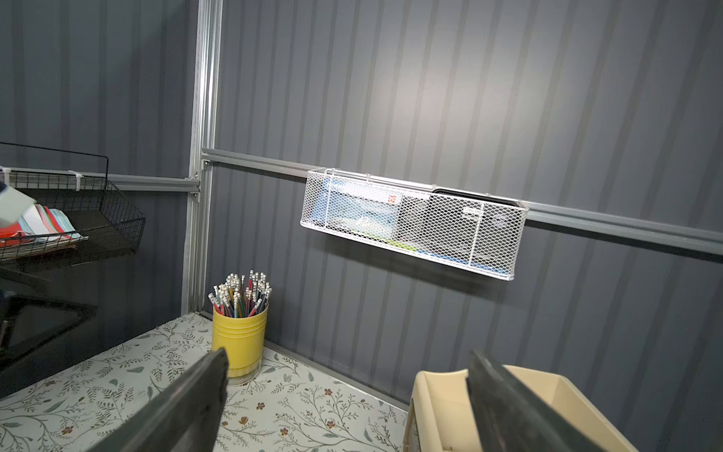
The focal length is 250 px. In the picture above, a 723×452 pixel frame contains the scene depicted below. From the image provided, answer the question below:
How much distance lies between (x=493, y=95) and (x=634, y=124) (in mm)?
214

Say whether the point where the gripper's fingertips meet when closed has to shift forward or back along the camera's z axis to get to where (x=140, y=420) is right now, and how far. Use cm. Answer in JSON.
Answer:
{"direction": "back", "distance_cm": 3.4}

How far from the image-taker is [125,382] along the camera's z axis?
51.7cm

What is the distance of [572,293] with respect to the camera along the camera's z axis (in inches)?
18.23

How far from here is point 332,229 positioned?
0.509 meters

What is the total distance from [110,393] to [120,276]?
0.785ft

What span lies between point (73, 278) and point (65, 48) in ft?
1.357

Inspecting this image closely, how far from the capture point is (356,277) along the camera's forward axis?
2.036 ft

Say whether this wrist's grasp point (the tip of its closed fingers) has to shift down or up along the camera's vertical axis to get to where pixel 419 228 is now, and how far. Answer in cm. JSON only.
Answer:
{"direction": "up", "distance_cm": 4.1}

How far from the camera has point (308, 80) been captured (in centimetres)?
59.5

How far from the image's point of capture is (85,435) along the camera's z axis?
414 mm

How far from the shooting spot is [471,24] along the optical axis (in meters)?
0.471

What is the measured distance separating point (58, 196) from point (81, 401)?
357 millimetres

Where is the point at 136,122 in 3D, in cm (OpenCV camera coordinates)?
(-48.6, -20.9, 57.3)

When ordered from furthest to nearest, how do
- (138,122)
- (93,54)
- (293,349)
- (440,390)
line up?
(293,349) > (138,122) > (93,54) > (440,390)

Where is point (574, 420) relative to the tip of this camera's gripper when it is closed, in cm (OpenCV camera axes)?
(23.3, 14.2, 16.8)

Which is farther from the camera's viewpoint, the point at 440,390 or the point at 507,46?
the point at 507,46

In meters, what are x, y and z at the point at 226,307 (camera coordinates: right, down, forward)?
(-0.262, 0.169, 0.536)

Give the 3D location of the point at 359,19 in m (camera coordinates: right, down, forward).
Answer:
(0.018, -0.406, 0.543)

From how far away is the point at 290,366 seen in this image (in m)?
0.642

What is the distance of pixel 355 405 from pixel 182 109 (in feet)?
2.609

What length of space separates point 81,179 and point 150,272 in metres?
0.276

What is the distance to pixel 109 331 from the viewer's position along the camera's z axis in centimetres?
60.5

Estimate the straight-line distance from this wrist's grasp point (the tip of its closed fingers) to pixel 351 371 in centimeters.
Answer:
62.5

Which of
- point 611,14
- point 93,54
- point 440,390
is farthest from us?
point 93,54

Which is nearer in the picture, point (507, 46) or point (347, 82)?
point (507, 46)

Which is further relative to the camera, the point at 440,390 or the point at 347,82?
the point at 347,82
